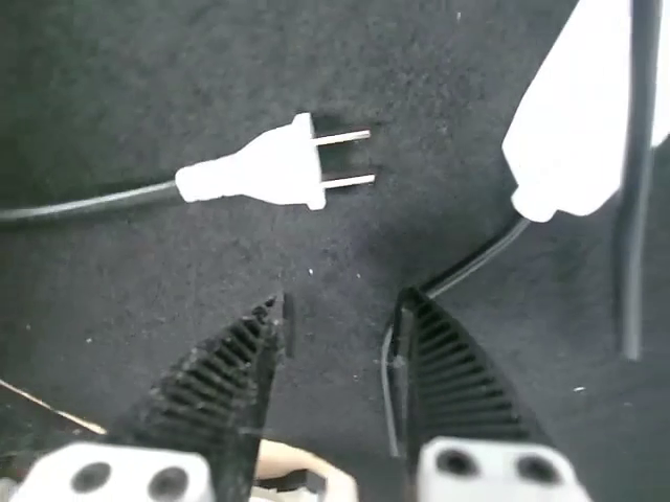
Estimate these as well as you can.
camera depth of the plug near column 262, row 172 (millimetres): 130
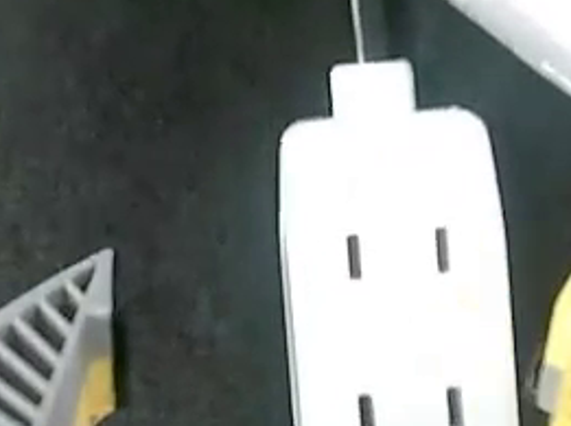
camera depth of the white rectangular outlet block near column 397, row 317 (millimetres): 128
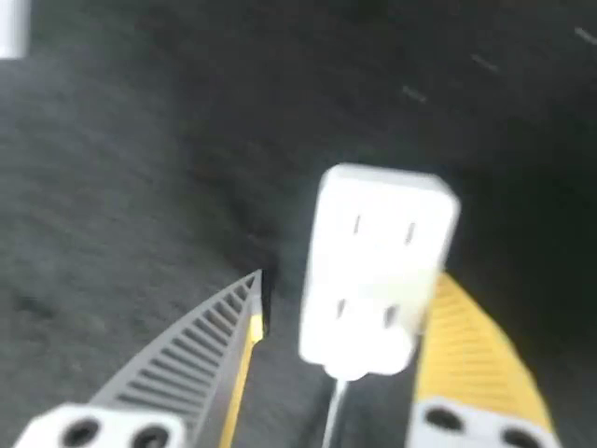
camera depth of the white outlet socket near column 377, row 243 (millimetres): 94
